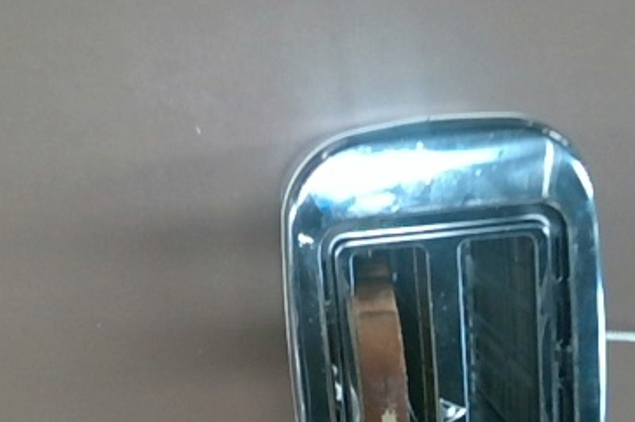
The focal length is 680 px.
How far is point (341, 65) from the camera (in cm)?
49.0
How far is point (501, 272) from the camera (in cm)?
36.8
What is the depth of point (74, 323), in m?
0.528
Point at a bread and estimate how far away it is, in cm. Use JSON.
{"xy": [388, 394], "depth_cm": 31.7}
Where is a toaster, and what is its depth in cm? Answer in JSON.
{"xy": [442, 176], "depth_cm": 31.9}
